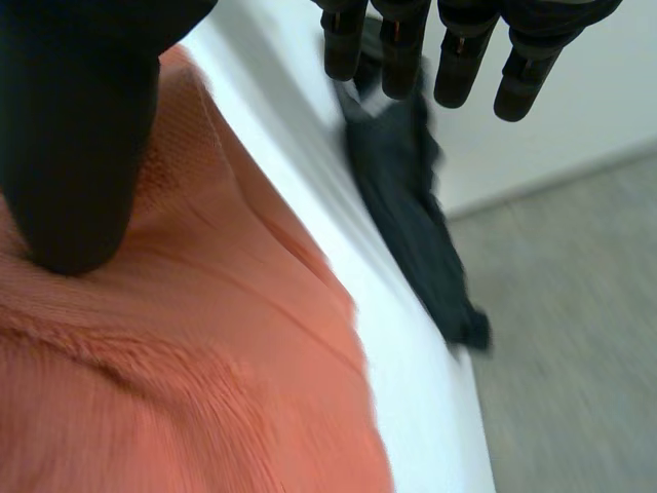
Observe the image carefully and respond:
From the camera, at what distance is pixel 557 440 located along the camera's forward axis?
0.543 meters

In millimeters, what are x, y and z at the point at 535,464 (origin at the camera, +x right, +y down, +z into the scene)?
(283, 298, 539)

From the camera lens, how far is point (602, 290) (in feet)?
2.055

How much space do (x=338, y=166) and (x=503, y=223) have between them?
0.541m

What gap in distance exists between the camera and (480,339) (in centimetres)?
54.5

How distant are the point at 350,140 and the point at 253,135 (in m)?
0.161

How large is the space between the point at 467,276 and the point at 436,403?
0.398m

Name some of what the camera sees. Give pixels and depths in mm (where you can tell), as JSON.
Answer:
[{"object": "orange towel", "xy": [206, 359]}, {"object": "black garment", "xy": [411, 205], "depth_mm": 545}]

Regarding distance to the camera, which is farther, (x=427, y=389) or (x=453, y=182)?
(x=453, y=182)

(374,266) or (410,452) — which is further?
(374,266)

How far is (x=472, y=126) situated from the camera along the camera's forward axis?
74.5 cm

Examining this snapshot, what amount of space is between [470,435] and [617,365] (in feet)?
0.790

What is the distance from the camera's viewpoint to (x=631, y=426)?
0.511 metres

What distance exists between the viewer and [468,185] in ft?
2.702

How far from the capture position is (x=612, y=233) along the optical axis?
670mm

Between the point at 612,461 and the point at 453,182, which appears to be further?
the point at 453,182

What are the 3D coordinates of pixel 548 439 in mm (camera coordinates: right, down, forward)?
(306, 268, 549)

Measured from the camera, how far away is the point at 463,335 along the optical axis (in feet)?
1.748
